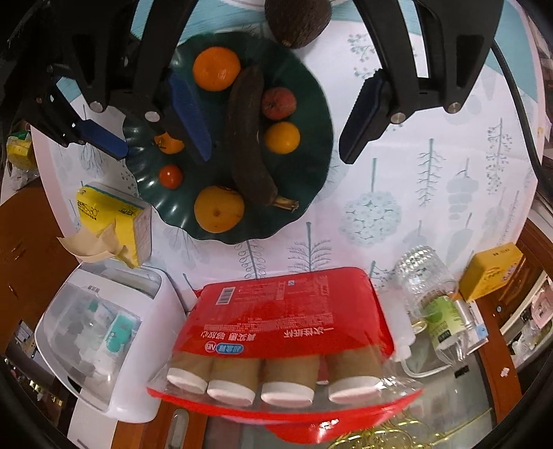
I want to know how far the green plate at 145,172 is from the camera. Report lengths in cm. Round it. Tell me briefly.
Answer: Approximately 23 cm.
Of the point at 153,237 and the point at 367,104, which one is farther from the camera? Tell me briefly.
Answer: the point at 153,237
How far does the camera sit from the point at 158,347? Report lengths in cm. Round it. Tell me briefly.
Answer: Roughly 25 cm.
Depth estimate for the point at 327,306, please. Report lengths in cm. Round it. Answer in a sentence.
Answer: It's 23 cm away.
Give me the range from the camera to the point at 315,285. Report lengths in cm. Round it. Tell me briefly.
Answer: 28 cm, roughly.
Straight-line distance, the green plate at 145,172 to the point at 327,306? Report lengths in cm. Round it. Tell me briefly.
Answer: About 28 cm.
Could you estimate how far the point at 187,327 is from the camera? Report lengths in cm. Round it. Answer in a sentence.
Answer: Its depth is about 25 cm.
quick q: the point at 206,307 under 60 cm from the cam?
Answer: yes
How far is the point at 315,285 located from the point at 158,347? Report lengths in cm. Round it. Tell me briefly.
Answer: Somewhere around 26 cm.
